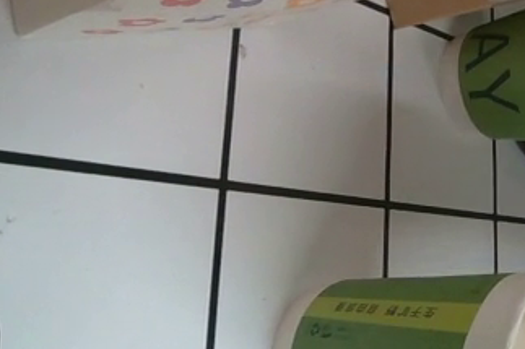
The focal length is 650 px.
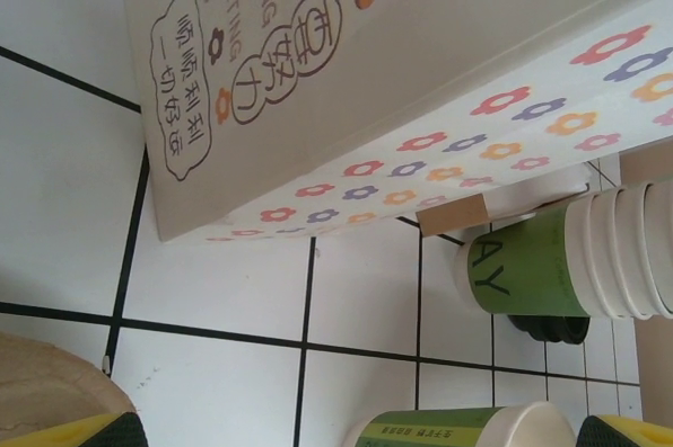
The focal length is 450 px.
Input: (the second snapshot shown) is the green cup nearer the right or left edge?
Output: Right
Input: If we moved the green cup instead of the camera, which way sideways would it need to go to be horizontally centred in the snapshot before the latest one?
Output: Left
